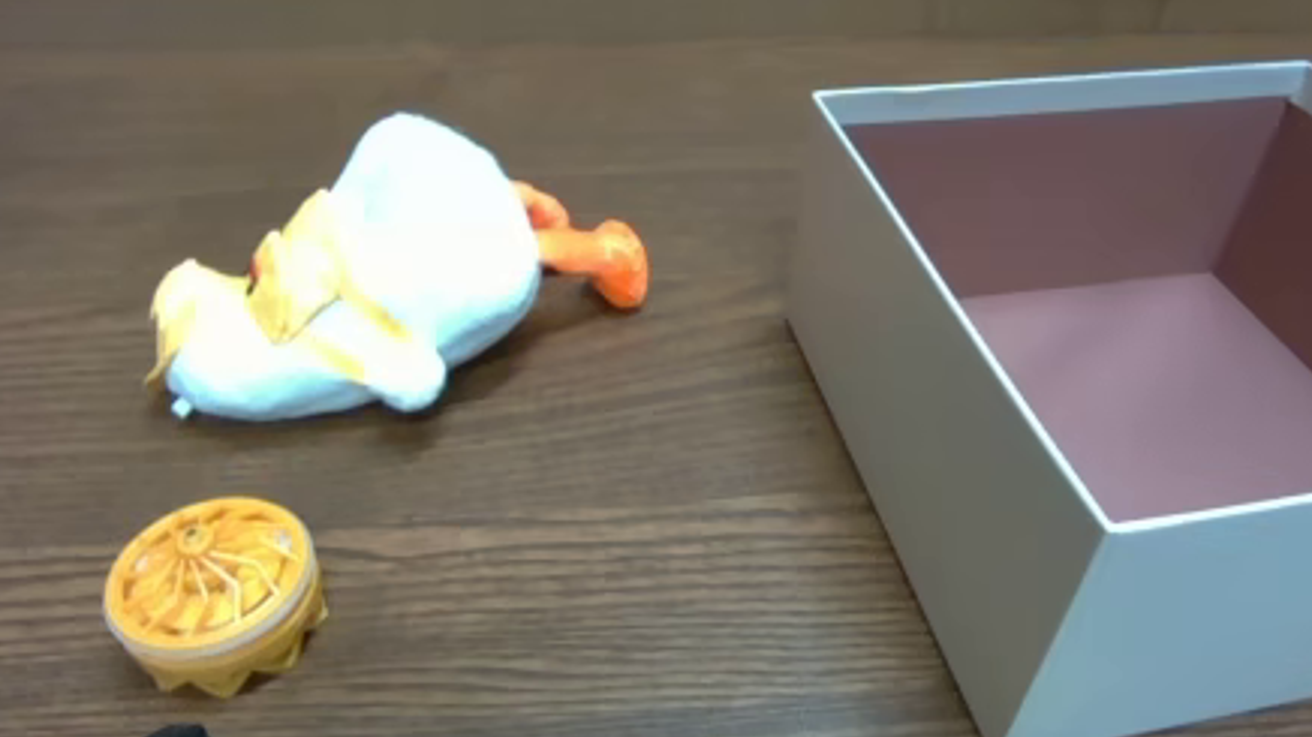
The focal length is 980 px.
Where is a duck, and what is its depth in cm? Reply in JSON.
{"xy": [389, 287], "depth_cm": 30.3}
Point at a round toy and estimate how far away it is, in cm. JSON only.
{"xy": [215, 606], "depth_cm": 24.4}
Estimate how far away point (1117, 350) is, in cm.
36.9
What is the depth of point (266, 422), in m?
0.328
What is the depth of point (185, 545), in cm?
25.6
